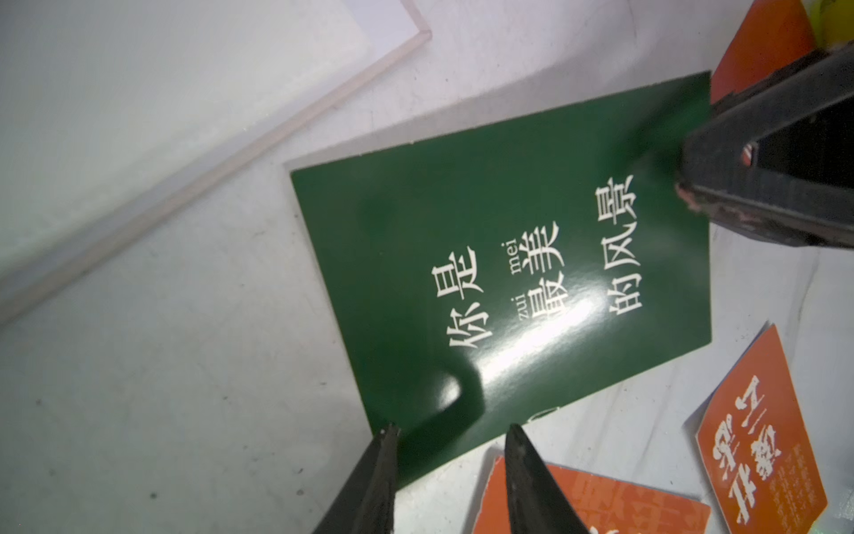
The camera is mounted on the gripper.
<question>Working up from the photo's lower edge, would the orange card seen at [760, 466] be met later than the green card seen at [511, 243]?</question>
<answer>no</answer>
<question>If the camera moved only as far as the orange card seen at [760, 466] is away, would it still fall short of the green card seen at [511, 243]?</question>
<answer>no</answer>
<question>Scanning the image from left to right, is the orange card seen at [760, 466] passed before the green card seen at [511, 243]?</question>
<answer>no</answer>
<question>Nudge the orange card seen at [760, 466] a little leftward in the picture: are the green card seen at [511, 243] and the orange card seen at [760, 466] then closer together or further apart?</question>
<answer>closer together</answer>
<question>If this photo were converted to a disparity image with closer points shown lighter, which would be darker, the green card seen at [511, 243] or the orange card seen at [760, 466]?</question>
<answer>the orange card</answer>
